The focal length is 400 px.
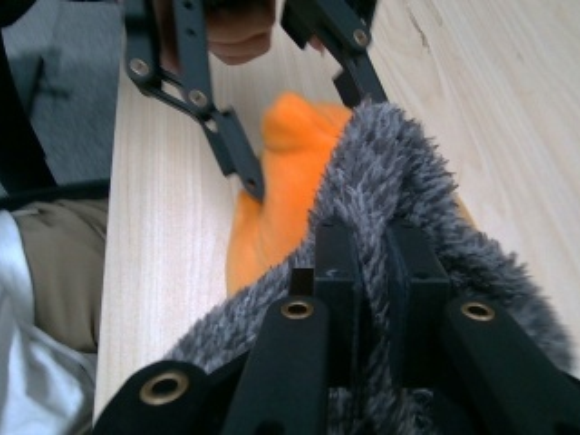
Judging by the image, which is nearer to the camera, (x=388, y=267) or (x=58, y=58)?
(x=388, y=267)

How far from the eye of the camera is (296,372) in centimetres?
5.4

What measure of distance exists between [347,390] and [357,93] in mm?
119

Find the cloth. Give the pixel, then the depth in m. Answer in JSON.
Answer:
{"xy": [394, 182], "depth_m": 0.093}

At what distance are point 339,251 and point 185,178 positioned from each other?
8.50 inches

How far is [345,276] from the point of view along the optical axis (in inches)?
2.83

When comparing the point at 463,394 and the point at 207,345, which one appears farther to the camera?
the point at 207,345

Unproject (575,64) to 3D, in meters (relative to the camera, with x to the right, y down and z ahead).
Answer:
(0.255, -0.137, 0.329)

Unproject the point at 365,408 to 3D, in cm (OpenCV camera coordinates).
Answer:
(1.5, 3.9, 7.9)

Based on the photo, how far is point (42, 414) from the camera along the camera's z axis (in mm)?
264

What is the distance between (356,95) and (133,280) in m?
0.17

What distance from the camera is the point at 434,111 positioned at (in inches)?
11.97

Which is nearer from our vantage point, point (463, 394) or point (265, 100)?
point (463, 394)

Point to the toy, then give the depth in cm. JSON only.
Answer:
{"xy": [290, 191], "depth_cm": 12.7}

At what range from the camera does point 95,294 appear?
0.33 metres

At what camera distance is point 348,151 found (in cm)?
9.8

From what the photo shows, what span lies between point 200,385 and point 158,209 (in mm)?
221

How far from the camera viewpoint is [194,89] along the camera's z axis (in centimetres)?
14.6

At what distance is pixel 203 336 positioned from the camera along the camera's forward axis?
0.308 ft
